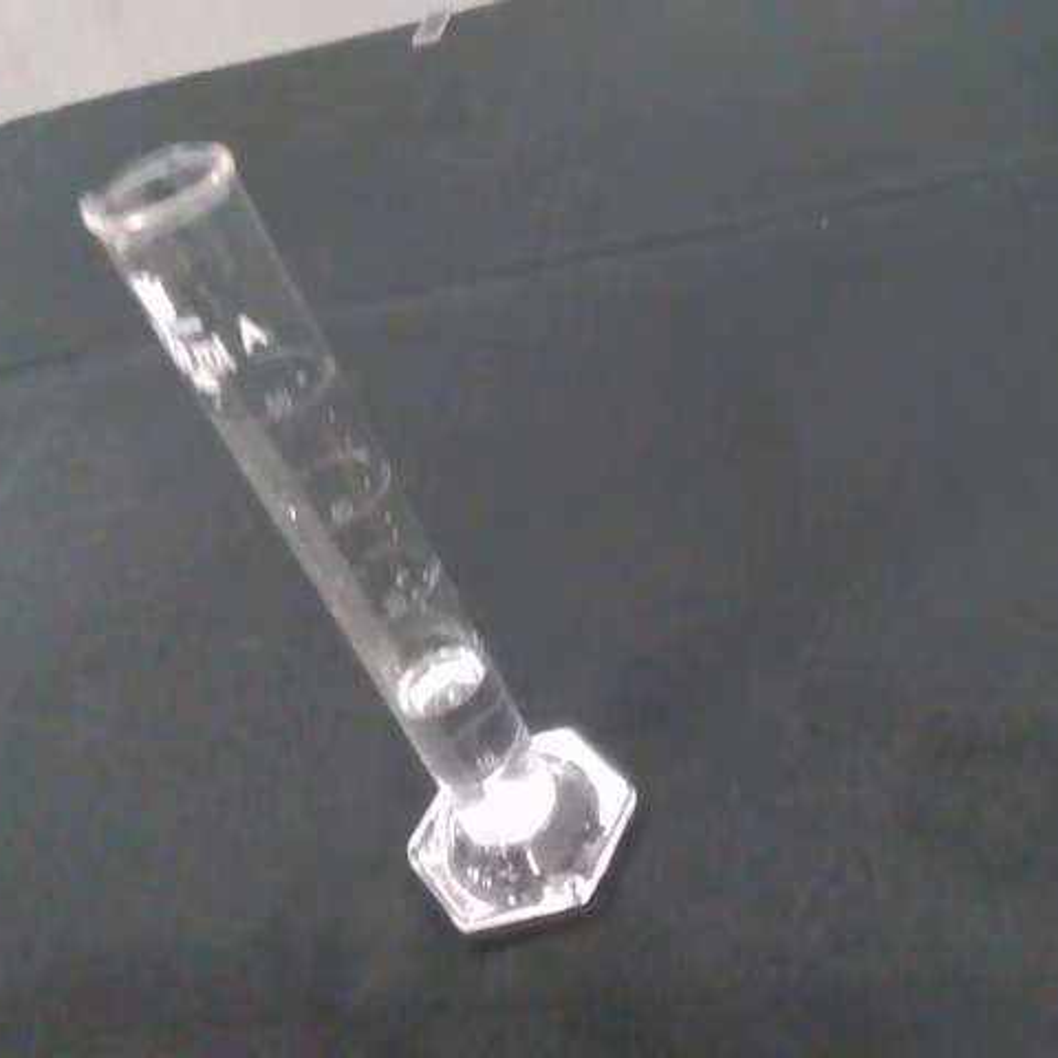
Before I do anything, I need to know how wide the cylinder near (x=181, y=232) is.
~2.5 centimetres

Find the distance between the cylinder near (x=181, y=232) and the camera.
~23.1 centimetres

